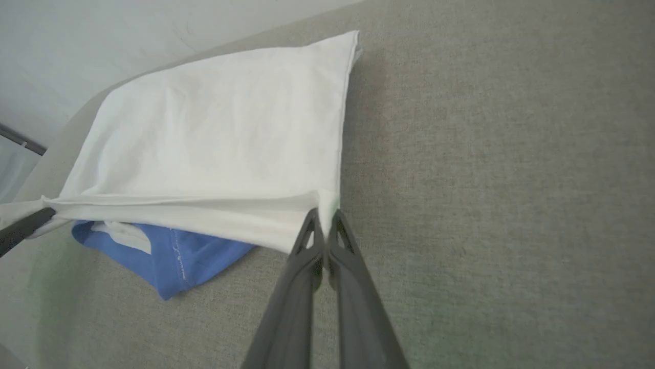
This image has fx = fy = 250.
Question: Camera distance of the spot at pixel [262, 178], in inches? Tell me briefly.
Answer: The spot at pixel [262, 178] sits 6.4 inches from the camera.

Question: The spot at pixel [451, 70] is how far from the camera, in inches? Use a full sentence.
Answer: The spot at pixel [451, 70] has a depth from the camera of 7.5 inches.

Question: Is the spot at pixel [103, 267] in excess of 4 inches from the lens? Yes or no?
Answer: yes

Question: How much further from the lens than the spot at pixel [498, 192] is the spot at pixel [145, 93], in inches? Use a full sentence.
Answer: Behind the spot at pixel [498, 192], at a greater camera distance, sits the spot at pixel [145, 93], by 3.7 inches.

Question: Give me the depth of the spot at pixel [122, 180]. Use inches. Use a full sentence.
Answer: In camera coordinates, the spot at pixel [122, 180] has a depth of 8.4 inches.

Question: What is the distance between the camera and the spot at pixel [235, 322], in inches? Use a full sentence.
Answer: The spot at pixel [235, 322] appears at a camera distance of 6.3 inches.

